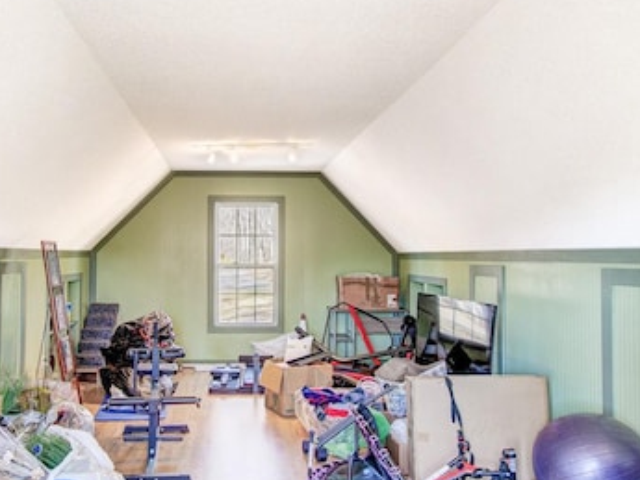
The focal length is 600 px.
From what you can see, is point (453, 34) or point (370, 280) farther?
point (370, 280)

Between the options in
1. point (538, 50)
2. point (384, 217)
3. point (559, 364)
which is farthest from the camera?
point (384, 217)

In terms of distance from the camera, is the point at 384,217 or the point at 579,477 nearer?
the point at 579,477

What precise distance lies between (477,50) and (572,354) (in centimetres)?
194

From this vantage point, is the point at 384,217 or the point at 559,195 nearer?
the point at 559,195

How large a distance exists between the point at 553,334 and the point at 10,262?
12.0 ft

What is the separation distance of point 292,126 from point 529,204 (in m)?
1.89

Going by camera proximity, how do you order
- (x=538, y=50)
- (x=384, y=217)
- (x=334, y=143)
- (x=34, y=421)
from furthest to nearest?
(x=384, y=217), (x=334, y=143), (x=34, y=421), (x=538, y=50)

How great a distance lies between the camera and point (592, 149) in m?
2.64

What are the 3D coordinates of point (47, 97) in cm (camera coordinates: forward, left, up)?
(275, 131, 68)

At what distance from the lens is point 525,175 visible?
324 centimetres

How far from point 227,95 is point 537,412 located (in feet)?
8.89

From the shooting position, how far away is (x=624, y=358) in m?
3.20

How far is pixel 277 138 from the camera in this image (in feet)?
16.4

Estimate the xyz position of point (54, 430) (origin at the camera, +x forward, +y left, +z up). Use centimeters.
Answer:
(238, 110, -79)

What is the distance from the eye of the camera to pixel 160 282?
23.6 feet

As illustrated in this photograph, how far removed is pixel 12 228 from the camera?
12.4 feet

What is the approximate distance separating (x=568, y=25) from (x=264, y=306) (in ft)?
18.8

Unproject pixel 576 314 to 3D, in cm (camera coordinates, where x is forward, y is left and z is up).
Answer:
(363, -146, -43)

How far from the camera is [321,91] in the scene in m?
3.65

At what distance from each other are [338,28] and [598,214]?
1.56 meters

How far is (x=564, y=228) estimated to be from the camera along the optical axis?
3.47 meters

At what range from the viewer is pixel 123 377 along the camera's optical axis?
5.50m
